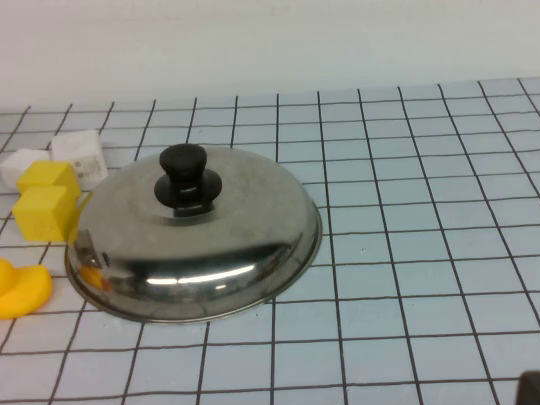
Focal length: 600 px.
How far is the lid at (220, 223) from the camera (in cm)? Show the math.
Actual span ≈ 20.2 cm
Edges: (68, 274), (306, 195)
Span in the image = √((306 - 68)² + (274 - 195)²) = 251 px
Depth = focal length · actual span / span in the image = 600 · 20.2 / 251 = 48.3 cm
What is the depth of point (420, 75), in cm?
73.3
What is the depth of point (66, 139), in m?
0.597
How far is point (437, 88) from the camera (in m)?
0.729
